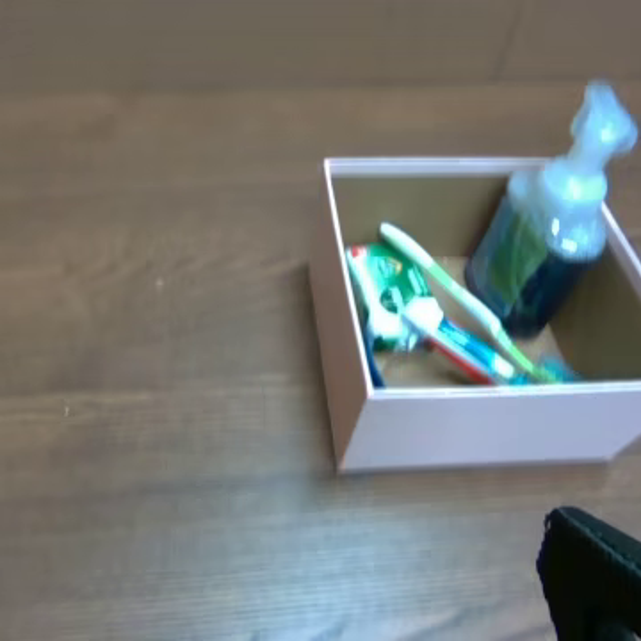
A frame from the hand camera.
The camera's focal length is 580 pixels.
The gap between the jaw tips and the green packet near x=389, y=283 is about 35.5 centimetres.
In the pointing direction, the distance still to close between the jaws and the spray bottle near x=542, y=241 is 28.9 centimetres.
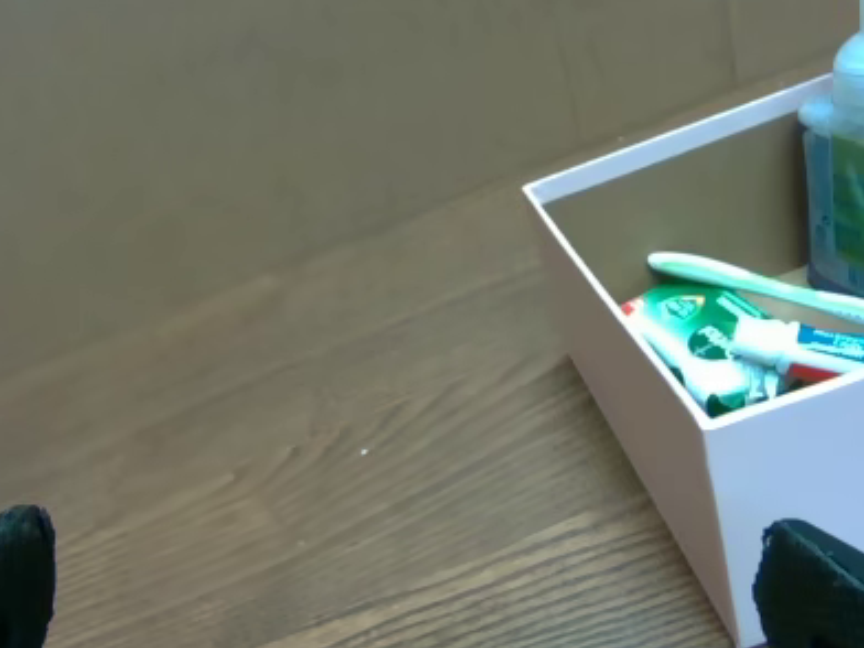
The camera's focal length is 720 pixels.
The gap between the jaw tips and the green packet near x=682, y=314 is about 27.9 centimetres.
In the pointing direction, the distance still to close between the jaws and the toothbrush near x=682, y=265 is 25.6 centimetres.
